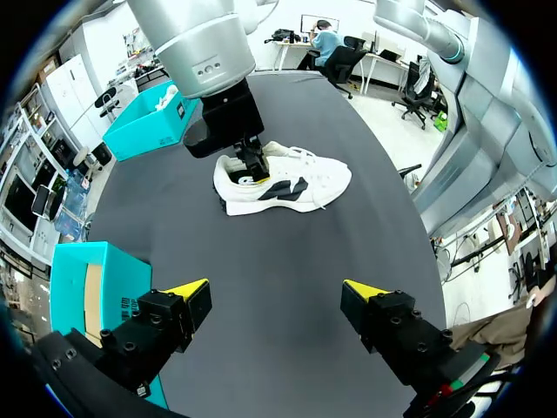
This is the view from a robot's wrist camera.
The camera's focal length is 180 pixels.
How far apart are pixel (122, 246) and pixel (202, 293) in real space, point to point (inches)? Round it.
17 inches
Quick one: depth of pixel (426, 286) (inches)? Round it.
11 inches
What's the distance to pixel (122, 246) from the camera position (inches)? Round it.
13 inches
What's the camera's distance to pixel (382, 131) (inches)? Round it.
70 inches
